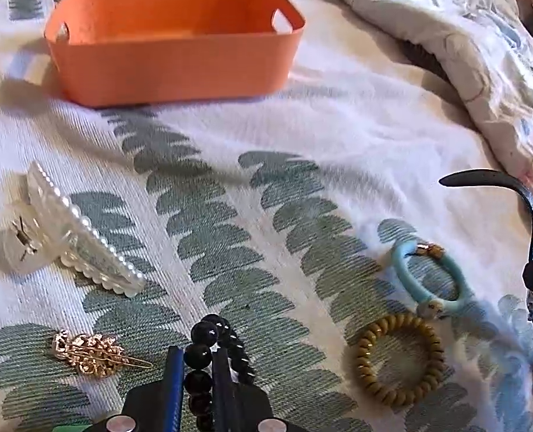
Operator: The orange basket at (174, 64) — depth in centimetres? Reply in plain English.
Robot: The estimated depth of the orange basket at (174, 64) from the camera is 23.6 cm.
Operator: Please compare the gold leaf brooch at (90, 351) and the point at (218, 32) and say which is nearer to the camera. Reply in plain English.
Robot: Weighing the gold leaf brooch at (90, 351) against the point at (218, 32) for camera distance, the nearer is the gold leaf brooch at (90, 351).
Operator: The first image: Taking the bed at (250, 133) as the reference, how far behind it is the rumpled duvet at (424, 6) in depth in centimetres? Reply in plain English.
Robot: The depth offset of the rumpled duvet at (424, 6) relative to the bed at (250, 133) is 19.6 cm.
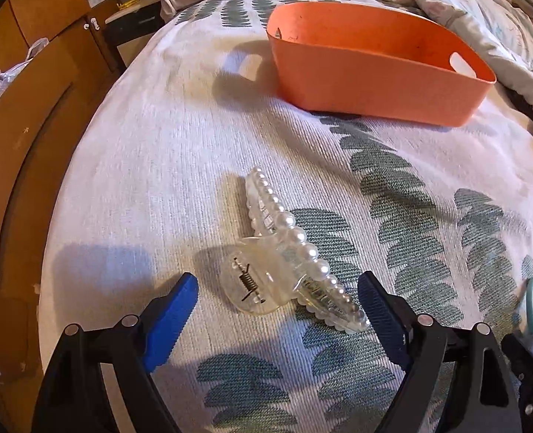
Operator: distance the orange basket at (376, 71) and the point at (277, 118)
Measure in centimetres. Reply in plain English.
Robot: The segment joining the orange basket at (376, 71) and the point at (277, 118) has a length of 7.9 cm.
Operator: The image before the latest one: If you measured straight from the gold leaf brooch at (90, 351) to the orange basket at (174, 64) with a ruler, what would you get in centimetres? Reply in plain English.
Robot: The segment joining the gold leaf brooch at (90, 351) and the orange basket at (174, 64) has a length of 19.7 cm.
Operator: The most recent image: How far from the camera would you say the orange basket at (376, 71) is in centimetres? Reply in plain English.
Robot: The estimated depth of the orange basket at (376, 71) from the camera is 11.5 cm.
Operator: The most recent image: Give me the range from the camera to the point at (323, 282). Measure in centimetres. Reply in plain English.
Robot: The camera sees the point at (323, 282) at a depth of 9.9 cm.
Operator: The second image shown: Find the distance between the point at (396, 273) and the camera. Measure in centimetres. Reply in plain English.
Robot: Looking through the camera, the point at (396, 273) is about 12.1 cm away.
